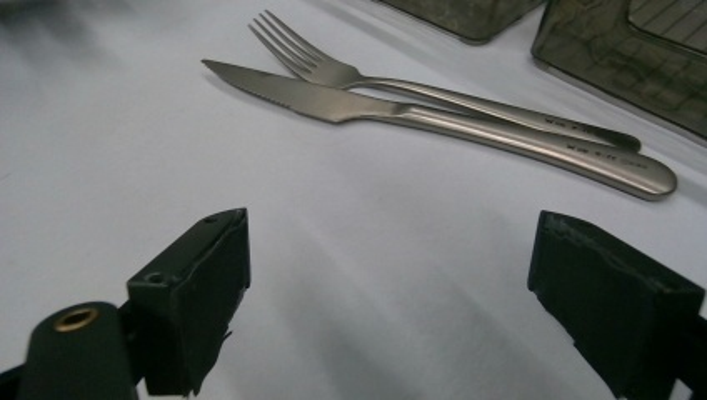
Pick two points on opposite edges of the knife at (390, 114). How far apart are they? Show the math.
Real size ≈ 22.2 cm
Edges: (212, 70), (676, 185)
Size in pixels = √((676 - 212)² + (185 - 70)²) = 478 px
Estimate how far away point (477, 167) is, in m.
0.151
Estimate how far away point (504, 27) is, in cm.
20.3
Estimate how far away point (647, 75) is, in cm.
14.9
